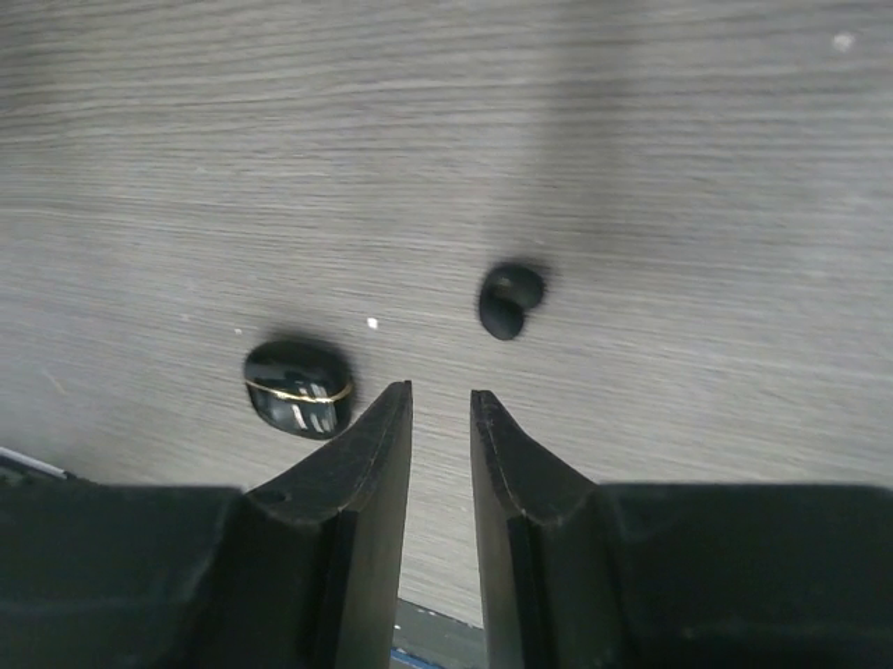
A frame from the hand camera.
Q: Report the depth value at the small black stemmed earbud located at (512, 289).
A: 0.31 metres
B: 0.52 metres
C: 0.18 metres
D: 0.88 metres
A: C
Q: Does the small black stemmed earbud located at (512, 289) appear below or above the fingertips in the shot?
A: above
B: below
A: A
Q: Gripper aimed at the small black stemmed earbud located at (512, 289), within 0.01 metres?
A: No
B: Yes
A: A
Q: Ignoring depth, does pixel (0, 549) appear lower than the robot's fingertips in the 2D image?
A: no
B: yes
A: B
